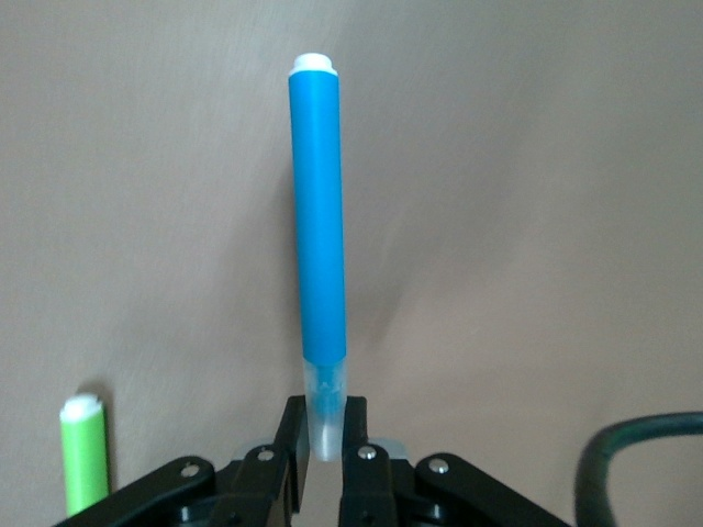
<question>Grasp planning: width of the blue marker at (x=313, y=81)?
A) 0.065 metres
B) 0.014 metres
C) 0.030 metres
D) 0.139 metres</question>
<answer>B</answer>
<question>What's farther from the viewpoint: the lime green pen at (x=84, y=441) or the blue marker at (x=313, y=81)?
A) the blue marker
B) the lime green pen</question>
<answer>B</answer>
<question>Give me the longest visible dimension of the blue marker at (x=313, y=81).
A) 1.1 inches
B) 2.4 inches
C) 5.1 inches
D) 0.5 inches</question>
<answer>C</answer>
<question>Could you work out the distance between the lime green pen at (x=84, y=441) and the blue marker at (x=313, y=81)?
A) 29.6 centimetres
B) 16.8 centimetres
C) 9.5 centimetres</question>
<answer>B</answer>
